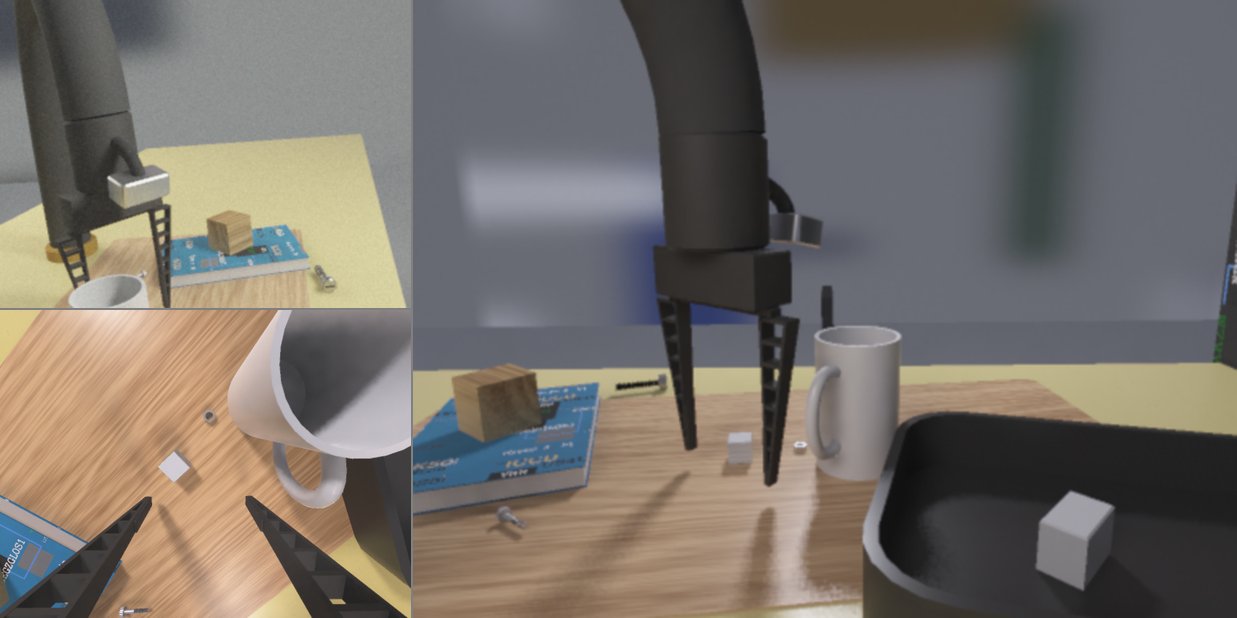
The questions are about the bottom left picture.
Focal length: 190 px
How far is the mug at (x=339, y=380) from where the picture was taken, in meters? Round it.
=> 0.12
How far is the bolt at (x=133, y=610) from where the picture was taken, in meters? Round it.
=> 0.20
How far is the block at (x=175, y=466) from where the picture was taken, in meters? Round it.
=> 0.16
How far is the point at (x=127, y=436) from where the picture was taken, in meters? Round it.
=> 0.17
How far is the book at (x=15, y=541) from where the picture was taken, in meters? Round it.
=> 0.17
